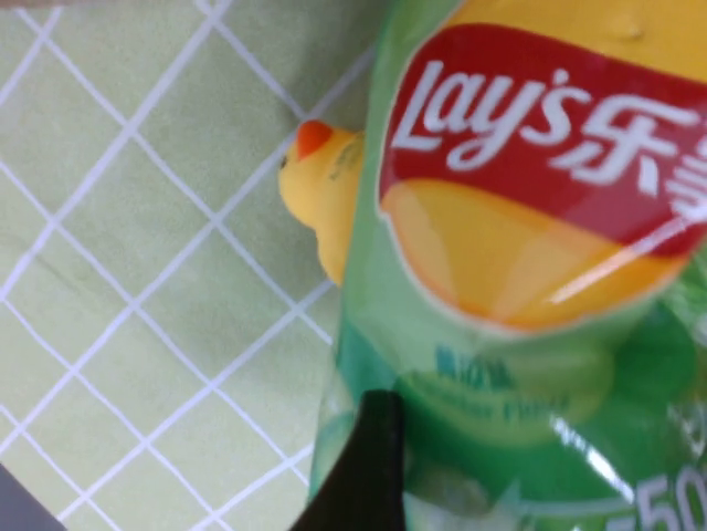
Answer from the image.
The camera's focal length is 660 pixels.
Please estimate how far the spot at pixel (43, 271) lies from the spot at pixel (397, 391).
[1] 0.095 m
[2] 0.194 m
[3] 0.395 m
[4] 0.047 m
[2]
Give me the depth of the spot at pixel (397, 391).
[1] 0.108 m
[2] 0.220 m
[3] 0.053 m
[1]
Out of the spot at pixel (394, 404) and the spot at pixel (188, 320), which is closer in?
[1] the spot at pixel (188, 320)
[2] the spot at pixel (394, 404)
[2]
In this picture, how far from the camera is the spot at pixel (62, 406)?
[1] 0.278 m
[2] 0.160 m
[1]
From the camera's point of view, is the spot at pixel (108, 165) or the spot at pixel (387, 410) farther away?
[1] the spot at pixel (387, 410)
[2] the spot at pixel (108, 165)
[2]
